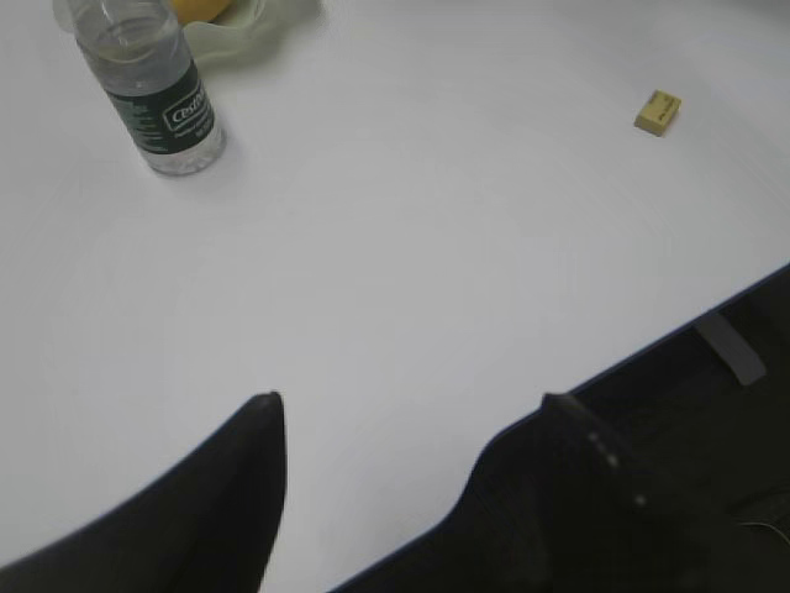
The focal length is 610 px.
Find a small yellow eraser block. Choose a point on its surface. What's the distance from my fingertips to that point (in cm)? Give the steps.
Where the fingertips would meet: pixel (409, 454), depth ≈ 12.0 cm
Small yellow eraser block: pixel (659, 111), depth ≈ 43.9 cm
Forward = object depth - fingertip depth = 43.9 - 12.0 = 31.9 cm
Right of the fingertips ≈ 18.7 cm
Down from the fingertips ≈ -15.2 cm
Total distance = √(forward² + right² + down²) = √(31.9² + 18.7² + (-15.2)²) = 40.0 cm
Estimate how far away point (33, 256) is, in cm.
39.8
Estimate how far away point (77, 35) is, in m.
0.343
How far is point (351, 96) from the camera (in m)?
0.471
